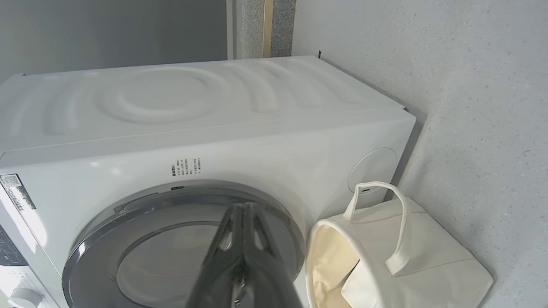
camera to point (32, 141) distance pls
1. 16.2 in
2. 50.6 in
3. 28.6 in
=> 1
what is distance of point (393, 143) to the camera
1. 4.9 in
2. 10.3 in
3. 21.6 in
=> 3
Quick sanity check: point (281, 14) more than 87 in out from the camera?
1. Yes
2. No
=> 2
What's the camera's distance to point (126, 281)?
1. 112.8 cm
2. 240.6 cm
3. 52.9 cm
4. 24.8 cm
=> 3
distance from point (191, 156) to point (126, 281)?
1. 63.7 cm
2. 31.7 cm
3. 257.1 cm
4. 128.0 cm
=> 2
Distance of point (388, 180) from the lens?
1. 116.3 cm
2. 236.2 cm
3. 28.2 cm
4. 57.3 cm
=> 4
